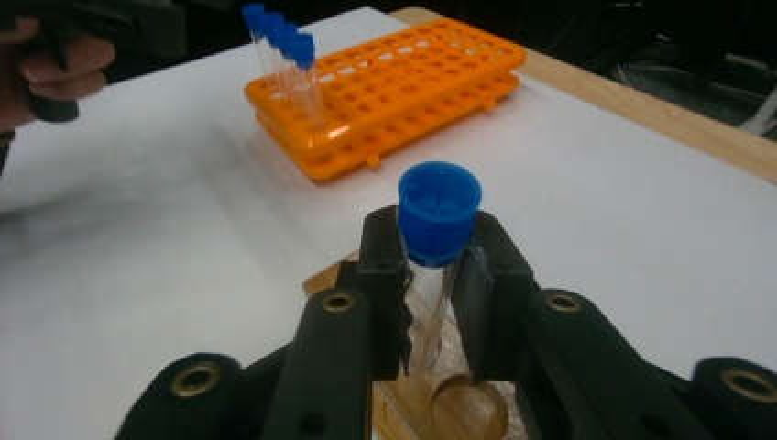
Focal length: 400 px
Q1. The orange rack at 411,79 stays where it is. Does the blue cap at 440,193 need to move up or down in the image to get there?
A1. up

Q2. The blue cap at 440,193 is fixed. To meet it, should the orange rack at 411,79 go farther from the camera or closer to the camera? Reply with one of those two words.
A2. closer

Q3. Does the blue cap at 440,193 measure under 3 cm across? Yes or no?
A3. yes

